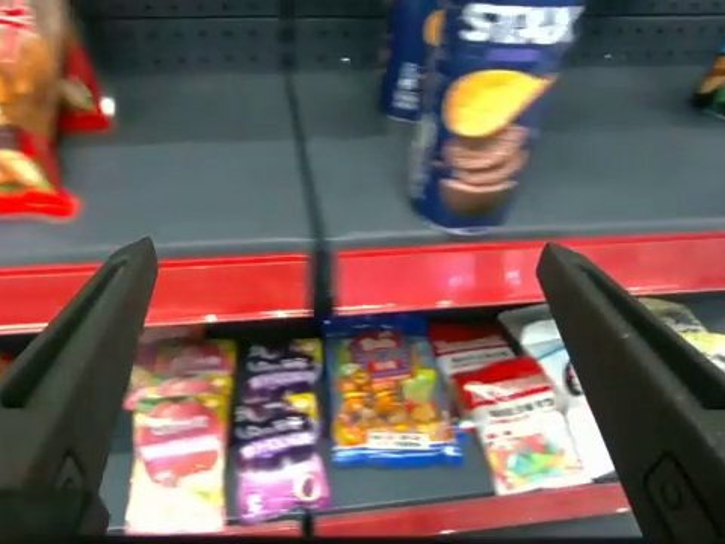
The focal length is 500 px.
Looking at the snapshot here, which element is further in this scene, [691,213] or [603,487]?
[603,487]

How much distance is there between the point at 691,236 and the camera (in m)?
0.336

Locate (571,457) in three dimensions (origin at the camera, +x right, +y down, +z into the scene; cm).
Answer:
(26.7, 23.9, 66.1)

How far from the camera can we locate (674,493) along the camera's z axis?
8.5 cm

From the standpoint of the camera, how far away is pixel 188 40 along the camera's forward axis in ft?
1.588

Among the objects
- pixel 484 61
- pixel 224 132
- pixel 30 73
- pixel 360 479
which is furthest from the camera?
pixel 360 479

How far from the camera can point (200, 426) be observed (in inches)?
23.67

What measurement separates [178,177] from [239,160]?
49 millimetres

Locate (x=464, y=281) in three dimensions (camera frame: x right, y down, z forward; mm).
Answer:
(63, 7, 317)

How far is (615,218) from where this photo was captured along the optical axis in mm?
336

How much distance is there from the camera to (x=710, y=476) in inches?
3.02

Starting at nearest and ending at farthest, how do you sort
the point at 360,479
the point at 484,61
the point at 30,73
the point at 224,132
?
1. the point at 484,61
2. the point at 30,73
3. the point at 224,132
4. the point at 360,479

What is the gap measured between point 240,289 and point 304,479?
379 mm

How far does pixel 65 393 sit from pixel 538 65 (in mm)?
253

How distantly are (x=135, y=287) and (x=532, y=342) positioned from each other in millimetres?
701

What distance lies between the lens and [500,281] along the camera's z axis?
1.054 ft

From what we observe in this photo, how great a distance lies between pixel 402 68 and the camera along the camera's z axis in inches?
16.42

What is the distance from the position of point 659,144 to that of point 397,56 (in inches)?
8.88

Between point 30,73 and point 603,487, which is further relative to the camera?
point 603,487

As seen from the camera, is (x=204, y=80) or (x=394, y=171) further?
(x=204, y=80)

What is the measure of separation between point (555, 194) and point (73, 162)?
351 mm

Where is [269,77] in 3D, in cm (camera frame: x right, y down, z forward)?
(-9.6, -19.9, 50.6)

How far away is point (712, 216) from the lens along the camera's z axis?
1.137 ft
